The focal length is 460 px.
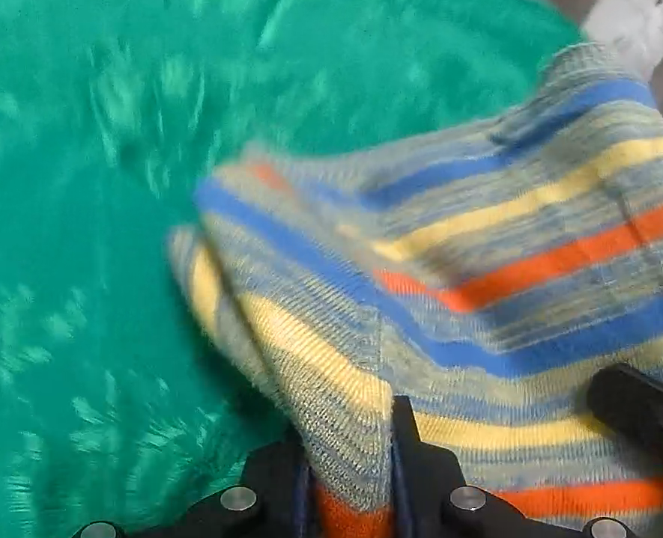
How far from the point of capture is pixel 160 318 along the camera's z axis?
0.539ft

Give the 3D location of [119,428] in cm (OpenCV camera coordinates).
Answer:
(-7.2, 5.3, 13.6)

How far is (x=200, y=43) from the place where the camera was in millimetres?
286

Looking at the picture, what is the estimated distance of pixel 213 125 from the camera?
0.780ft

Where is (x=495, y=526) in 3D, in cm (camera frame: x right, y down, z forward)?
(2.9, 4.6, 7.0)

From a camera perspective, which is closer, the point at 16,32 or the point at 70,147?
the point at 70,147

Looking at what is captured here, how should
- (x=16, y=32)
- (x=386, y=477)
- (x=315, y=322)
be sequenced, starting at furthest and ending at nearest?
(x=16, y=32)
(x=315, y=322)
(x=386, y=477)

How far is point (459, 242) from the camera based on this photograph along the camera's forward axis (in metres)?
0.17

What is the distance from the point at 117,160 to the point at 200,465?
0.15 metres

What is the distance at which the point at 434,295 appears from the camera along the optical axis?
0.533 feet

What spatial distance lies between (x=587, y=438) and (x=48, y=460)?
0.18 m

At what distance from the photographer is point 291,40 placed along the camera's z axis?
322mm

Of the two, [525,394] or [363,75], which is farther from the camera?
[363,75]

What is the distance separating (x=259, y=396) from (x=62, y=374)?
73mm

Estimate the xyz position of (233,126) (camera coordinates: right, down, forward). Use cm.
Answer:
(-5.4, -7.9, 24.2)

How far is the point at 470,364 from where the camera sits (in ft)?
0.49

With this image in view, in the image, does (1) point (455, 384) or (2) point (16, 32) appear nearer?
(1) point (455, 384)

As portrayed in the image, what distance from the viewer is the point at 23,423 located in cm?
12.4

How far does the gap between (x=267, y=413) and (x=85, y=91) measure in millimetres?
208

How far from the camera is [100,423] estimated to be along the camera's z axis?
0.442 ft

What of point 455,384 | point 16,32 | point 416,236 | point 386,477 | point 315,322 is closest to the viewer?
point 386,477

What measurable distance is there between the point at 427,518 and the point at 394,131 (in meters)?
0.25

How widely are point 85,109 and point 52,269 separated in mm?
107
